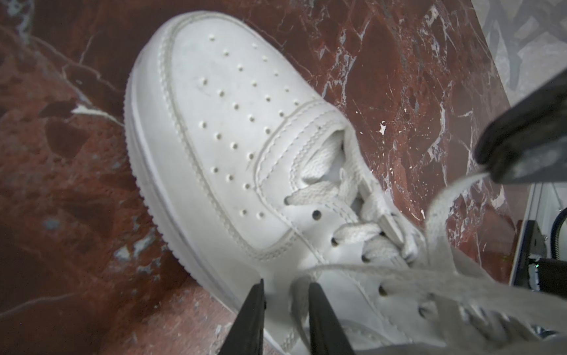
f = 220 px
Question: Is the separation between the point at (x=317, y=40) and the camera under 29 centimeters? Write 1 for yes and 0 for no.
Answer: 1

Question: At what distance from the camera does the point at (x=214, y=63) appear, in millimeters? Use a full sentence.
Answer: From the viewpoint of this photo, the point at (x=214, y=63) is 87 millimeters away.

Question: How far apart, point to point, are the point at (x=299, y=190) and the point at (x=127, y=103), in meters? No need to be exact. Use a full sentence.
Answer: The point at (x=299, y=190) and the point at (x=127, y=103) are 0.08 meters apart.

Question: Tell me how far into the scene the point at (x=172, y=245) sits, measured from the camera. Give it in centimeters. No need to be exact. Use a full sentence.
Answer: Seen from the camera, the point at (x=172, y=245) lies at a depth of 11 centimeters.

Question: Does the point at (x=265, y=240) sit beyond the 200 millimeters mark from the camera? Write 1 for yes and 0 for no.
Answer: 0

